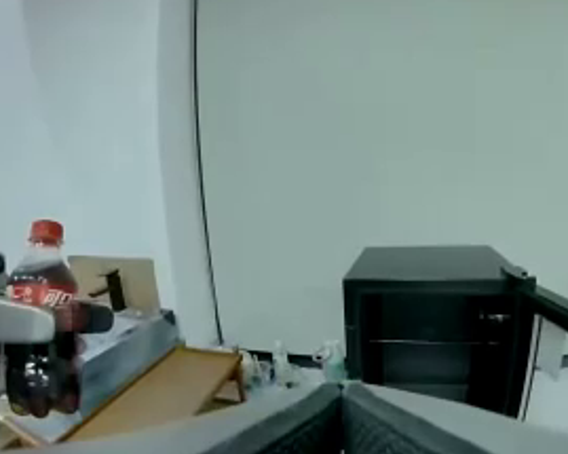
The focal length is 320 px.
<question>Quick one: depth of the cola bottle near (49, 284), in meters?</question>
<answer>0.237 meters.</answer>
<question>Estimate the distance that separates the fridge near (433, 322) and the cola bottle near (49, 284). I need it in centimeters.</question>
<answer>69.9 centimeters.</answer>
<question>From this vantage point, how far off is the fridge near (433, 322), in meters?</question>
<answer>0.655 meters.</answer>
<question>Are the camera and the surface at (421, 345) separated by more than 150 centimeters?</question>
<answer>No.</answer>
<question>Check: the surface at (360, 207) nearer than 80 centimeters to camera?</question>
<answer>No.</answer>
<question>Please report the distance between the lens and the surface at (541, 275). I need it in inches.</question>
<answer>39.5 inches.</answer>
